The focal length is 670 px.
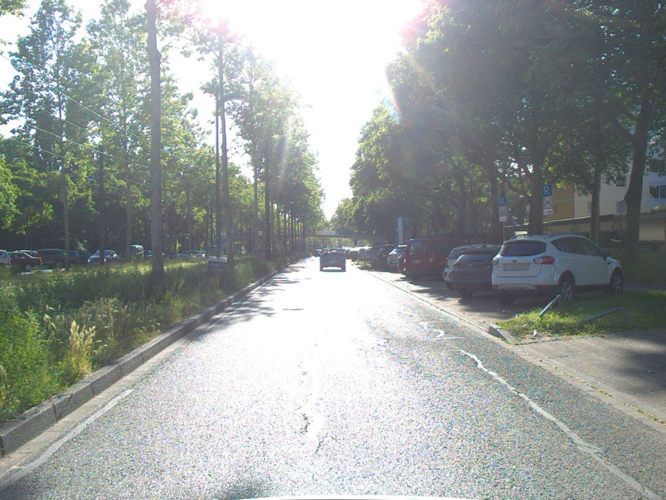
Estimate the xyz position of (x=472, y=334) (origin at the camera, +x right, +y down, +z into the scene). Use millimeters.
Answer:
(2524, 1448, 12171)

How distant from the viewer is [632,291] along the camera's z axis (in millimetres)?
17070

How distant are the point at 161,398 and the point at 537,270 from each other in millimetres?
11130

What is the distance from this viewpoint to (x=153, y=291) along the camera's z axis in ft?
46.2

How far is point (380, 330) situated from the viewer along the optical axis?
12.7m

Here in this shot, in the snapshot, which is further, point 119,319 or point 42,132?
point 42,132

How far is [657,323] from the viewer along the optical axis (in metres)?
11.3

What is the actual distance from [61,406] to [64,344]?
2.29 metres

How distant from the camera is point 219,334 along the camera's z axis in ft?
38.9

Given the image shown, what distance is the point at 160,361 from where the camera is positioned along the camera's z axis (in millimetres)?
9116

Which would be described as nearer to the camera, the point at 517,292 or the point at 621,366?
the point at 621,366

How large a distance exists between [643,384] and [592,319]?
4.27 m

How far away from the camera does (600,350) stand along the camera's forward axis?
9.82 metres

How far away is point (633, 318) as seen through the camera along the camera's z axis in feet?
38.9

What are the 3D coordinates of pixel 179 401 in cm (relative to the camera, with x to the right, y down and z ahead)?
(-153, 143, 670)

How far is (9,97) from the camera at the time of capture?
3720cm

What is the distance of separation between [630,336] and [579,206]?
6918 cm

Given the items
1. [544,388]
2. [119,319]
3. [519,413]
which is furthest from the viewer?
[119,319]

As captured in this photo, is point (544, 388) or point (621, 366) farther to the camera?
point (621, 366)

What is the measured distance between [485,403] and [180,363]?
4.18 metres

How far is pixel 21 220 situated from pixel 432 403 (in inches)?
2847

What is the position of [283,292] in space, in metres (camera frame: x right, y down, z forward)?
(-1.70, 1.40, 23.08)

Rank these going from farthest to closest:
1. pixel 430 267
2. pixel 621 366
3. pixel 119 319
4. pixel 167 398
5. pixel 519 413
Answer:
pixel 430 267
pixel 119 319
pixel 621 366
pixel 167 398
pixel 519 413
